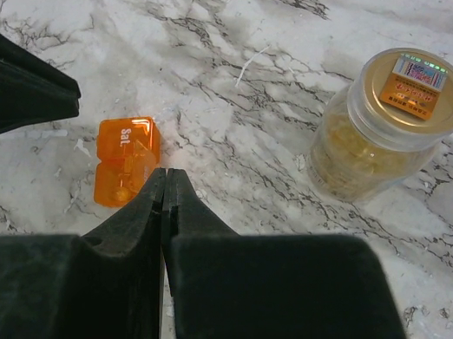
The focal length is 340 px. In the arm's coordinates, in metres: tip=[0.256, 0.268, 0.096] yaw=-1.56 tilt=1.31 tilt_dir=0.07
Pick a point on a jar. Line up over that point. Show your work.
Jar: at (384, 127)
Spot straight below the gripper: (196, 210)
Offset right in the image ≈ 0.084 m
Offset up in the image ≈ 0.008 m
Image right, in the arm's axes = (cos(yaw), sin(yaw)) = (cos(-1.56), sin(-1.56)) = (0.011, -1.000)
Image up, in the arm's axes = (-sin(yaw), cos(yaw)) = (1.000, 0.011)
Move = offset right × image right + offset up × image up = 0.084 × (0.011, -1.000) + 0.008 × (1.000, 0.011) = (0.009, -0.084) m
Target = tip + move = (0.256, 0.268) + (0.009, -0.084) = (0.265, 0.184) m
Length of the move = √(0.009² + (-0.084)²) = 0.084 m
Already lined up (within 0.02 m)? 0.084 ≥ 0.02, so no
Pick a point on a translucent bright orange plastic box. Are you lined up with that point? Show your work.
Translucent bright orange plastic box: at (128, 141)
Spot straight below the gripper: (196, 210)
Offset right in the image ≈ -0.040 m
Offset up in the image ≈ 0.041 m
Image right, in the arm's axes = (cos(yaw), sin(yaw)) = (cos(-1.56), sin(-1.56)) = (0.011, -1.000)
Image up, in the arm's axes = (-sin(yaw), cos(yaw)) = (1.000, 0.011)
Move = offset right × image right + offset up × image up = -0.040 × (0.011, -1.000) + 0.041 × (1.000, 0.011) = (0.041, 0.040) m
Target = tip + move = (0.256, 0.268) + (0.041, 0.040) = (0.297, 0.308) m
Length of the move = √(0.041² + 0.040²) = 0.057 m
Lined up (within 0.02 m)? 0.057 ≥ 0.02, so no
